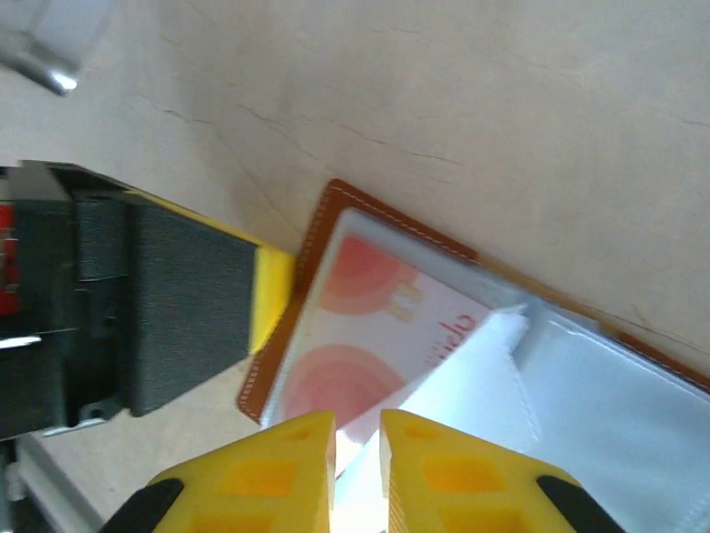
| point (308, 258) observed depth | 16.4 centimetres |
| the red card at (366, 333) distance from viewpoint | 14.8 centimetres |
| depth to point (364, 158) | 14.9 centimetres |
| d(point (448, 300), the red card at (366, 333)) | 3.1 centimetres |
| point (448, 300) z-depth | 13.5 centimetres |
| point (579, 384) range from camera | 12.7 centimetres |
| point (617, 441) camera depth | 12.4 centimetres |
